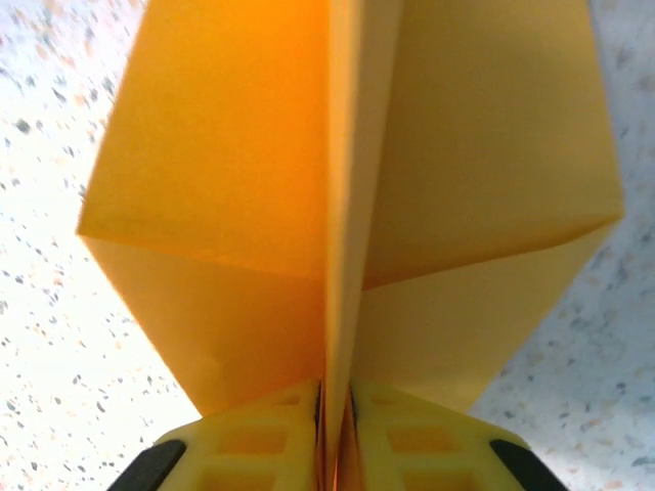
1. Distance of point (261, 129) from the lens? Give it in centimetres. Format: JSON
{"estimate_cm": 8.5}
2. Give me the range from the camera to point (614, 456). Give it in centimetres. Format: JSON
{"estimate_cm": 9.2}
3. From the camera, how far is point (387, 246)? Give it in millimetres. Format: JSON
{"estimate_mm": 83}
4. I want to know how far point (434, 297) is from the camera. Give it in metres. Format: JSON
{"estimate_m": 0.085}
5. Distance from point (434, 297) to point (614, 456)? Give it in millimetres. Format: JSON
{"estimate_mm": 58}
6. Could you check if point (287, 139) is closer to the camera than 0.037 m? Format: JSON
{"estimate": false}
